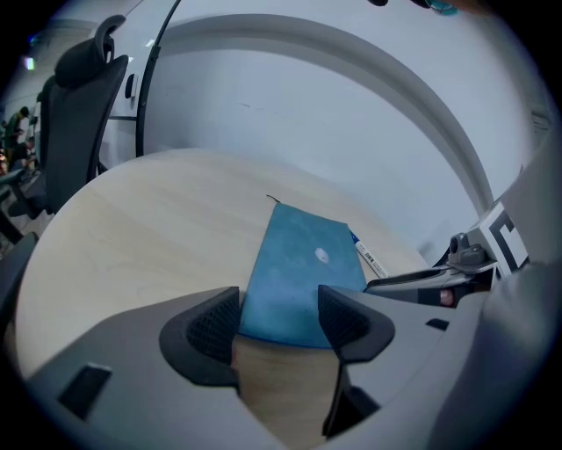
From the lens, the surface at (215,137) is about 72.9 centimetres away.
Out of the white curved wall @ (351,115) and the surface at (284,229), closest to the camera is the surface at (284,229).
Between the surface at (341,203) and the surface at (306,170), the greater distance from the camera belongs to the surface at (306,170).
